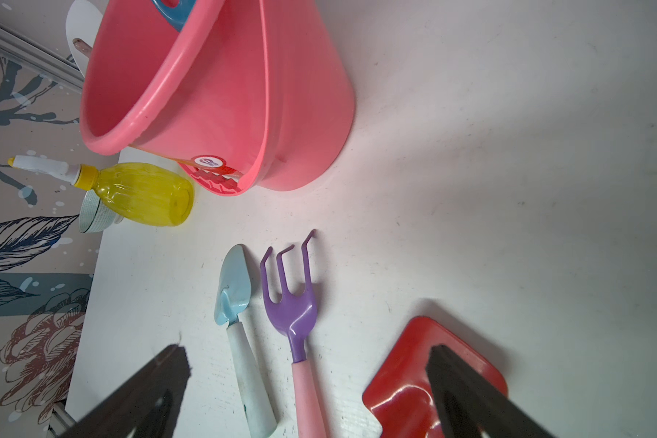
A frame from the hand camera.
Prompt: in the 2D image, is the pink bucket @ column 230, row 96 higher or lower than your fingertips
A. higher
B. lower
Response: A. higher

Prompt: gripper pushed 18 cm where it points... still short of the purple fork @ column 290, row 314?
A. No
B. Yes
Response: A. No

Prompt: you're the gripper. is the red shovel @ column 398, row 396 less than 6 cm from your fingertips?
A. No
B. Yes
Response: A. No

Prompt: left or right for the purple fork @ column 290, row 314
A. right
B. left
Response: B. left

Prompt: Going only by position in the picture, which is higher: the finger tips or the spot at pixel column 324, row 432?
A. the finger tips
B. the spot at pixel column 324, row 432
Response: A. the finger tips

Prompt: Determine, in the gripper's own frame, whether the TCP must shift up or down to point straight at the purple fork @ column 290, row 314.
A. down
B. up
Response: A. down

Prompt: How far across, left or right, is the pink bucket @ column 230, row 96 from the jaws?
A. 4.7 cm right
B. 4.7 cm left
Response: B. 4.7 cm left

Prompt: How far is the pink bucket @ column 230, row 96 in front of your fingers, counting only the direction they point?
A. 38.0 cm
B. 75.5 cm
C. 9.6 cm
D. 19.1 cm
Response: C. 9.6 cm

